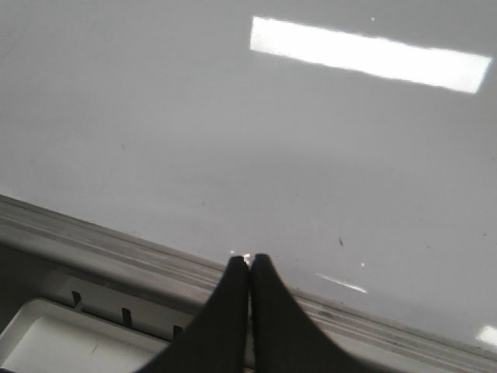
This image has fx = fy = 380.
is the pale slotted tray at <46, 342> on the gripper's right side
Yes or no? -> No
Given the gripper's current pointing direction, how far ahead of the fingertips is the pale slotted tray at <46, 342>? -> About 13.4 centimeters
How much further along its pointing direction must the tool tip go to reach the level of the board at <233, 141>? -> About 8.0 centimeters
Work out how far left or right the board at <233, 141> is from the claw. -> Left 0.8 centimeters
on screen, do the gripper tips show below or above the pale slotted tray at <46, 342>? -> Above
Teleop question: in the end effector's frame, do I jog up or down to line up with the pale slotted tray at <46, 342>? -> Down
